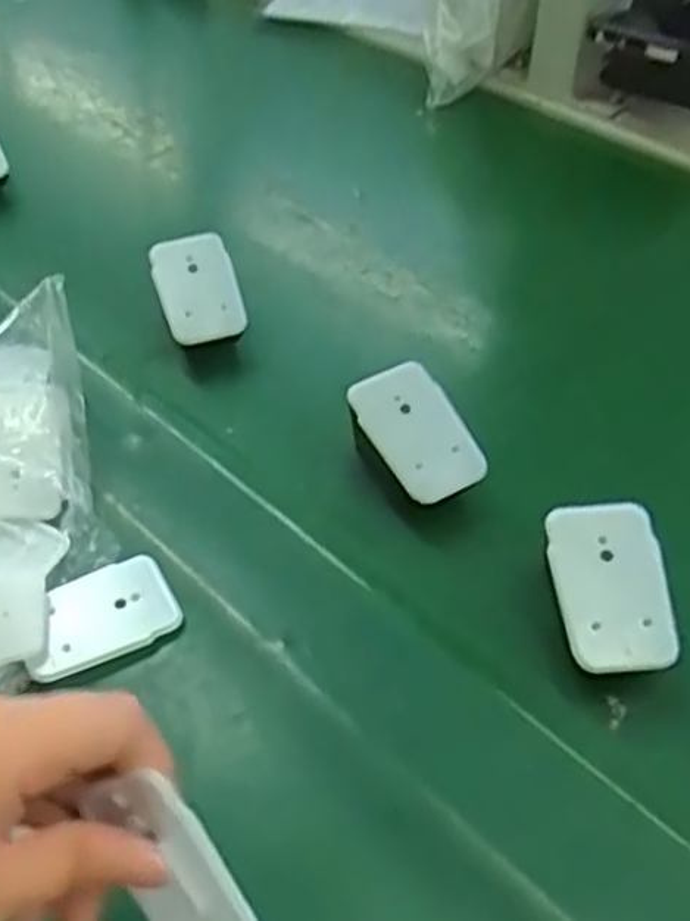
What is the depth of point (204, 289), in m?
0.53
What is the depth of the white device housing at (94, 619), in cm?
42.4
